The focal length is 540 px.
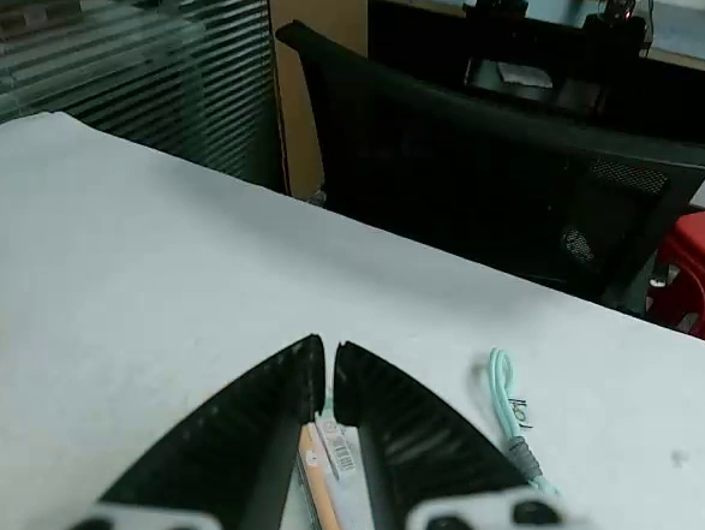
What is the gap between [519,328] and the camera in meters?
0.532

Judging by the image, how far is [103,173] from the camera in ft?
2.308

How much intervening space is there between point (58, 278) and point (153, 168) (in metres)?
0.217

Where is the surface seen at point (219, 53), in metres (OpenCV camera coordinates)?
(-0.286, -0.454, 1.183)

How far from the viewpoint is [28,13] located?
0.793 metres

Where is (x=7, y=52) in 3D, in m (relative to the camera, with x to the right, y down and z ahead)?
(-0.485, -0.299, 0.778)

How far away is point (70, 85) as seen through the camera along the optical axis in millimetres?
886

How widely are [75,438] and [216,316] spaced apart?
155 millimetres

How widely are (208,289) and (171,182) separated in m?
0.212

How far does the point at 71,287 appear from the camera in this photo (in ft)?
1.777

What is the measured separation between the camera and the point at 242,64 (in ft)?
4.136

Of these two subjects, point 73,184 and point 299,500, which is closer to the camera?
point 299,500

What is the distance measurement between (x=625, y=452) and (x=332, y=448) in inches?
9.43

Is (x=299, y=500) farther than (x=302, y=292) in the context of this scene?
No

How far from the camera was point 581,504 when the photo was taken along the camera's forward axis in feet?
1.314

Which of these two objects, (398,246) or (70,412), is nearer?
(70,412)

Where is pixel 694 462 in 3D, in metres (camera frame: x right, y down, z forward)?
(0.280, 0.161, 0.433)

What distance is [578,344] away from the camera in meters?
0.523

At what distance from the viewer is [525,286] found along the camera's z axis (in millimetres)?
580

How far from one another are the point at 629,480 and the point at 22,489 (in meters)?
0.451

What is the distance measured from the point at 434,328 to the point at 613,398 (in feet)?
0.557
